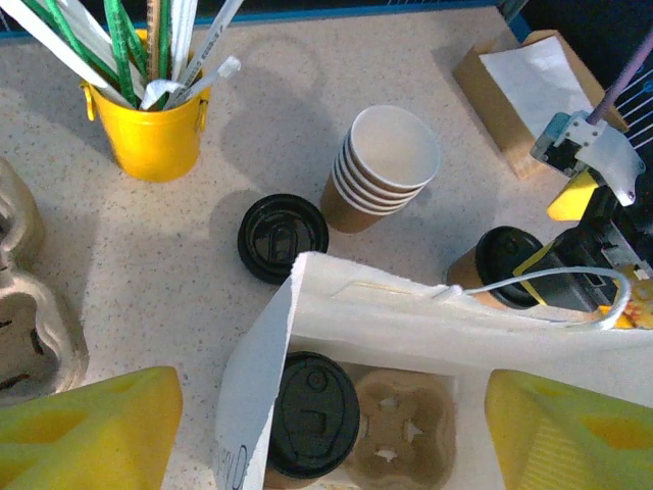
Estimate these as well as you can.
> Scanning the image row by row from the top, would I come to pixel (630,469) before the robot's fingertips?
Nope.
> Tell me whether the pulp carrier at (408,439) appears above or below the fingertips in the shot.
Below.
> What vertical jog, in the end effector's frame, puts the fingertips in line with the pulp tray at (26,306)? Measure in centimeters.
Down 11.0 cm.
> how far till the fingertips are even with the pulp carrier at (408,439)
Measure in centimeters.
About 19.4 cm.
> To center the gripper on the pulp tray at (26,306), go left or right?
Left.
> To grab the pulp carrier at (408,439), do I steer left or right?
Right.
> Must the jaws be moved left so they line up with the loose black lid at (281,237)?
Yep.
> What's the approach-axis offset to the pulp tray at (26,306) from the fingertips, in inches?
About 7.1 in.
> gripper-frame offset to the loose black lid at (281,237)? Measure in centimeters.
Left 5.4 cm, down 10.9 cm, forward 30.5 cm.
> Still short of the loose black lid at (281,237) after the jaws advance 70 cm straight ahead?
Nope.
